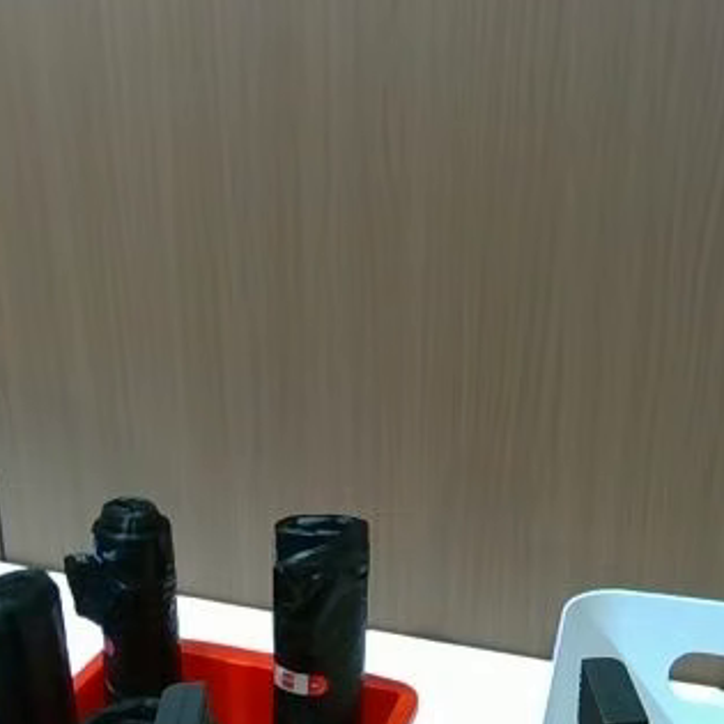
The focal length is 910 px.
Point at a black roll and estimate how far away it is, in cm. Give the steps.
Location: (320, 573)
Opposite edges: (274, 680), (359, 680)
Span in pixels = 359 − 274 = 85 px
Real span ≈ 4.1 cm
Distance from the camera = focal length × real span / span in pixels = 910 × 4.1 / 85 = 43.9 cm
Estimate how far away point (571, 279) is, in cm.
53.5
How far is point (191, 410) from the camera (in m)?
0.65
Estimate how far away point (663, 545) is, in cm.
56.7
